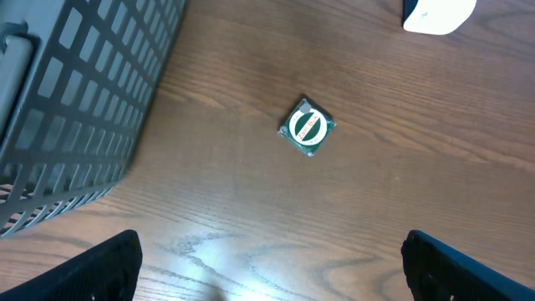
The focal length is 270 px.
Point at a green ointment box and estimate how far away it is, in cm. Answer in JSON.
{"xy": [309, 124], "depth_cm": 40.5}
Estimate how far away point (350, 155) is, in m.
0.433
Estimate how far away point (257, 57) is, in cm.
43.5
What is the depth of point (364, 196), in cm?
42.9
